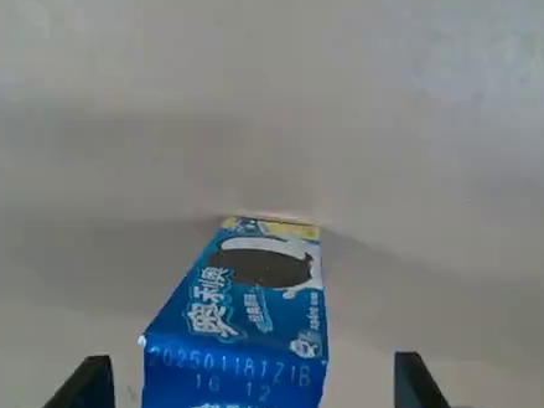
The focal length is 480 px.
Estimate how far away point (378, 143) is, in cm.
30.5
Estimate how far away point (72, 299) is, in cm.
33.4
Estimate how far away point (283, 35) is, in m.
0.294
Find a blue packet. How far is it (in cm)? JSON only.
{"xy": [238, 361], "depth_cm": 15.3}
